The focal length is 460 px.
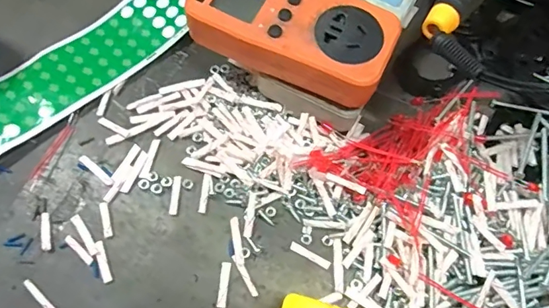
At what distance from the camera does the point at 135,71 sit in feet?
1.152

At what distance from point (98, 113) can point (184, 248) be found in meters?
0.120

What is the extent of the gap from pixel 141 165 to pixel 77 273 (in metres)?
0.079

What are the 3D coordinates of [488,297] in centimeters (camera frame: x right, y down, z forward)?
(13.3, 9.0, 28.3)

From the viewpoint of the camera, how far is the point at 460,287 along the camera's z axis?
28.5 centimetres

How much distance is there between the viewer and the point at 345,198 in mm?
305

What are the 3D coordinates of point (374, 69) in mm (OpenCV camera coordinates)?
(60, -50, 270)

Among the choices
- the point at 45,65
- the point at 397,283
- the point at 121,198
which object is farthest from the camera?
the point at 45,65

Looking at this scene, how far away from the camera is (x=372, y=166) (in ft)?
1.012

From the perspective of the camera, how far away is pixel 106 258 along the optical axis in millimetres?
298

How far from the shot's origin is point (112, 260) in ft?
0.976

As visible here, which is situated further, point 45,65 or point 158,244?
point 45,65

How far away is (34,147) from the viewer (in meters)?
0.330

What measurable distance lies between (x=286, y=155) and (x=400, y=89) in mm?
109

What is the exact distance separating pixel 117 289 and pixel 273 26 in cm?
18.8

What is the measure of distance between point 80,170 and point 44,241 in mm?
52

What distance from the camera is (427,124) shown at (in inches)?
12.78

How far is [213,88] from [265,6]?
0.259ft

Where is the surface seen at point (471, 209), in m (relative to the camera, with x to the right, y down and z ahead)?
(0.129, 0.037, 0.296)

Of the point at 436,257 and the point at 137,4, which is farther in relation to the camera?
the point at 137,4

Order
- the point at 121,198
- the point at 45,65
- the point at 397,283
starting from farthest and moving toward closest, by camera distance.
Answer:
the point at 45,65 > the point at 121,198 > the point at 397,283

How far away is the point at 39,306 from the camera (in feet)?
0.949
